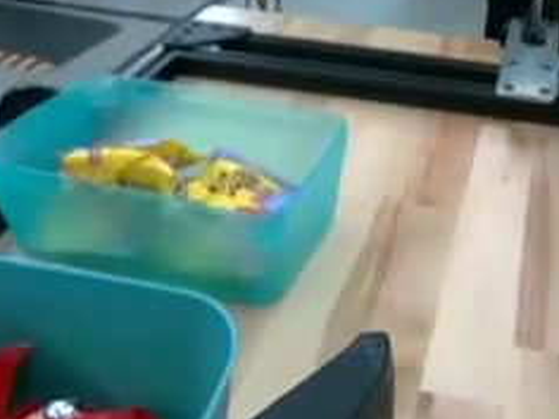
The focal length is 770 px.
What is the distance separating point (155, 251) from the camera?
0.450 meters

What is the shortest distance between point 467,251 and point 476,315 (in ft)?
0.203

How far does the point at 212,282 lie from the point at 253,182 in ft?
0.279

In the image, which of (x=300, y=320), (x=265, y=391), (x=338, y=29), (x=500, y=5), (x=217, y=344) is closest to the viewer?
(x=217, y=344)

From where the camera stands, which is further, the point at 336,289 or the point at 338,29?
the point at 338,29

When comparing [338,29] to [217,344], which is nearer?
[217,344]

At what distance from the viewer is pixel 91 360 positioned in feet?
1.180

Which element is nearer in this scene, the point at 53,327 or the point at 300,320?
the point at 53,327

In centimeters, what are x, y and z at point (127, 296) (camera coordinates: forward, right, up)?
(33.9, -6.1, -3.6)

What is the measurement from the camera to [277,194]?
50.7 centimetres

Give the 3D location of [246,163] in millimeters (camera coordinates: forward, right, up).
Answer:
(528, -19, 31)

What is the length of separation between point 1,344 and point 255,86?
0.371 meters

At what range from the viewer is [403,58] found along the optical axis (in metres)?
0.701

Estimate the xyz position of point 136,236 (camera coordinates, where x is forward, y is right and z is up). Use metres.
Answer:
(0.448, -0.075, -0.015)

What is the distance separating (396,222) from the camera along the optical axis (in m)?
0.510

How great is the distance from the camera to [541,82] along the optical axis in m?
0.638

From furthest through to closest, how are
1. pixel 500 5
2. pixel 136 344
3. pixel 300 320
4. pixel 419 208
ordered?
1. pixel 500 5
2. pixel 419 208
3. pixel 300 320
4. pixel 136 344

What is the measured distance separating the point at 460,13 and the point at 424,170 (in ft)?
9.345

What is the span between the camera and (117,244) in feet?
1.498

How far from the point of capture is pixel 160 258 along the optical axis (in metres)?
0.451

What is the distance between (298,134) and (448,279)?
0.137m

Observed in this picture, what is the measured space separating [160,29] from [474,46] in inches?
100.82

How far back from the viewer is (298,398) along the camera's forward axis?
0.084 meters
